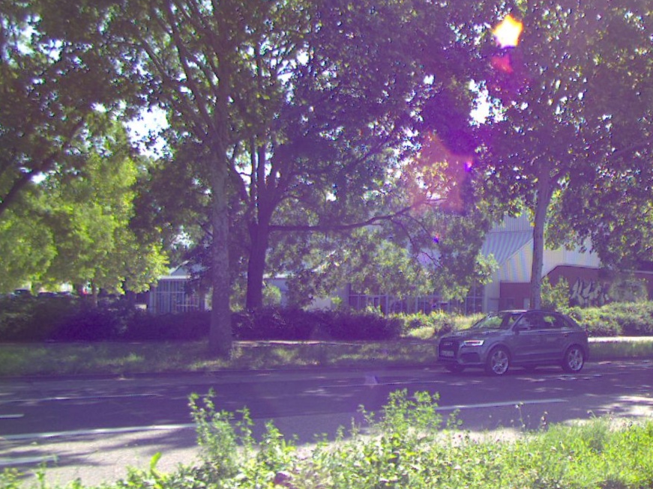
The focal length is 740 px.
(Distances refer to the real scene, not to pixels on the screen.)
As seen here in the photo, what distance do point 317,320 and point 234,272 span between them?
5691 mm

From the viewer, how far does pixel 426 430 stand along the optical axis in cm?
641

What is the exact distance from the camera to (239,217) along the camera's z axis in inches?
1115

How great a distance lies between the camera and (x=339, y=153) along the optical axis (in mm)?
26564

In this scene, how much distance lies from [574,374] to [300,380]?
630cm

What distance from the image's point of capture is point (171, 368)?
16.8 meters

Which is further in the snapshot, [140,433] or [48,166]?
[48,166]

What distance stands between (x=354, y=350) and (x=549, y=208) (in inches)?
613

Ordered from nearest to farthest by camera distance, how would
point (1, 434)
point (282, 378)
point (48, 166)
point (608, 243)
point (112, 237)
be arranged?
point (1, 434)
point (282, 378)
point (608, 243)
point (48, 166)
point (112, 237)

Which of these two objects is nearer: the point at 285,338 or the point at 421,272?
the point at 285,338

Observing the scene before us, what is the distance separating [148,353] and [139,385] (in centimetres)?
521

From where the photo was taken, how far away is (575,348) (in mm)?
18518

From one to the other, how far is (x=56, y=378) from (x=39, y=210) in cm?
2109

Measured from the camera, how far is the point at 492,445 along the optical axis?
669cm

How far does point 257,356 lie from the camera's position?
750 inches

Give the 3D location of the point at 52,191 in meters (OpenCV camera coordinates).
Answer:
(-13.36, -2.44, 38.30)

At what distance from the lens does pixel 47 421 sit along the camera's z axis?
9.22m

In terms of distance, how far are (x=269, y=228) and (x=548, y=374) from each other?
21.3m

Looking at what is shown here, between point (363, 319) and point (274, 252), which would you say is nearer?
point (363, 319)

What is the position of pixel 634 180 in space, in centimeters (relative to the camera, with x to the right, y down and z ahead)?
(1267, -255, 2960)

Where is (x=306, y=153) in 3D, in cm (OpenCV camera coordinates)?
(-62, -295, 2580)

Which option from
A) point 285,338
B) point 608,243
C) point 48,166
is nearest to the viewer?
point 285,338

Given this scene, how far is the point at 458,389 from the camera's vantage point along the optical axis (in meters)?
12.7
